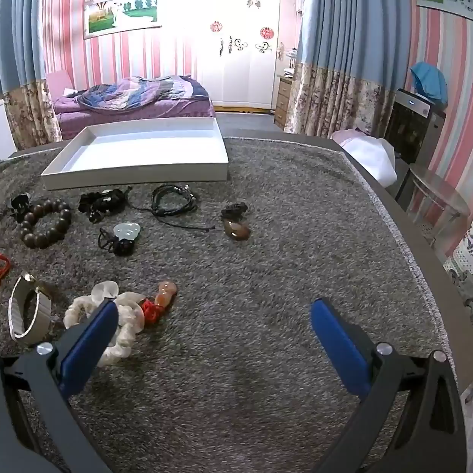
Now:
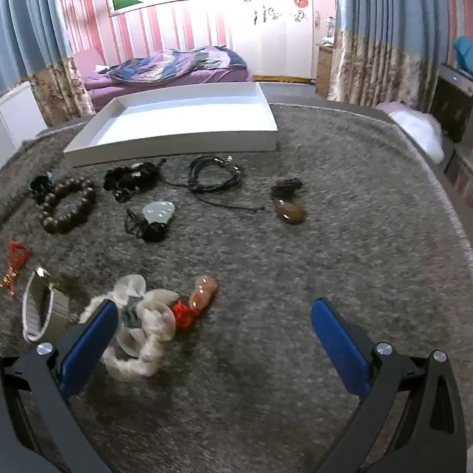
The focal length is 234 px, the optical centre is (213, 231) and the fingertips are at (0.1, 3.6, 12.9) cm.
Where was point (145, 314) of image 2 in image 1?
[119, 308]
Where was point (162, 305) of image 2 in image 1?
[133, 302]
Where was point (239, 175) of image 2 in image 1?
[194, 201]
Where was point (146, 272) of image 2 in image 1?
[117, 279]
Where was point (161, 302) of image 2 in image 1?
[132, 300]
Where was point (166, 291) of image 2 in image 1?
[135, 294]
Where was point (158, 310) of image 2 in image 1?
[130, 306]
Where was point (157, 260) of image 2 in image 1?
[126, 270]
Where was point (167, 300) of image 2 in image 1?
[137, 299]
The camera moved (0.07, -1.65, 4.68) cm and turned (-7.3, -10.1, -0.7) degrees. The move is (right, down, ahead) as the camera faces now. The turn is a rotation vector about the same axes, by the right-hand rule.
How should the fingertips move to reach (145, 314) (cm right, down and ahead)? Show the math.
Match in image 1: (119, 308)
Lens distortion: too large to triangulate
Depth ≈ 15.0 cm
Right of the camera ≈ -4.7 cm
Down from the camera ≈ 5.7 cm
Offset = (right, down, depth) - fingertips = (-4.7, 5.7, 15.0) - (0.1, 3.6, 12.9) = (-4.8, 2.1, 2.1) cm
If I closed now, would that point be between the fingertips? no
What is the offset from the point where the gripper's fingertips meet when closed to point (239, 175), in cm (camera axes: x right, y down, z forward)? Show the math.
Match in image 1: (194, 201)
Lens distortion: small
Without the rotation = (194, 201) rotated by (7.3, 10.1, 0.7) degrees = (236, 170)
Parallax in y = 170 - 175 = -5 px, too small to triangulate
Depth ≈ 27.2 cm
Right of the camera ≈ 3.2 cm
Down from the camera ≈ -6.6 cm
Offset = (right, down, depth) - fingertips = (3.2, -6.6, 27.2) - (0.1, 3.6, 12.9) = (3.1, -10.2, 14.3) cm
If I closed now, would that point be between the fingertips? no
